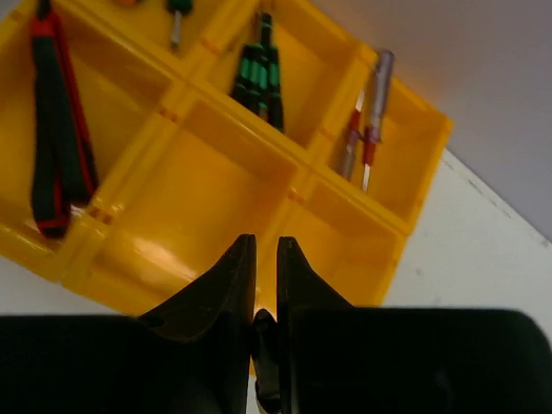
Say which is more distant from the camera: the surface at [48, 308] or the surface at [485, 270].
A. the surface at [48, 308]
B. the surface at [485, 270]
B
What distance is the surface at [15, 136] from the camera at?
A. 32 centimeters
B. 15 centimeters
A
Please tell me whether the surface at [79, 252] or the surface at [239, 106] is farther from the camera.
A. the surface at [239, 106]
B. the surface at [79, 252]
A
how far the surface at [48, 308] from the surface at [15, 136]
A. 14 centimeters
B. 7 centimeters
A
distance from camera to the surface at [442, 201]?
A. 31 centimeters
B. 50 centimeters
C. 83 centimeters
B
